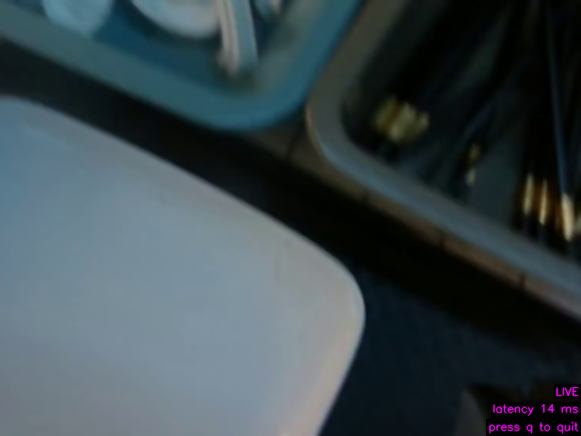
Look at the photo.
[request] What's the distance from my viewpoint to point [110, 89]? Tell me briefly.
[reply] Roughly 36.1 cm.
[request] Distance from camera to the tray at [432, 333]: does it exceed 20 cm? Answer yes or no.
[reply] yes
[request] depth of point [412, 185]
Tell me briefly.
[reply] Depth: 28.9 cm.
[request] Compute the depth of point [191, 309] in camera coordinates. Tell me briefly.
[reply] I'd say 34.5 cm.
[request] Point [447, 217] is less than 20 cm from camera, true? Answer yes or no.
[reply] no
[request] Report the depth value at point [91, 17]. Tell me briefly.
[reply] Its depth is about 35.3 cm.
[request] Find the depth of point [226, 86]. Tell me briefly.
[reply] Depth: 36.7 cm.
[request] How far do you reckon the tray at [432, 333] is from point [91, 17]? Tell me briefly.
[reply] 23.4 cm
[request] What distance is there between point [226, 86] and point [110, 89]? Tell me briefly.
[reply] Somewhere around 5.9 cm.
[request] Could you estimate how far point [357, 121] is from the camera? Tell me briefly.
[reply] Looks like 33.9 cm.
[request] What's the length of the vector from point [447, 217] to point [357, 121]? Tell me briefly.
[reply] 7.7 cm
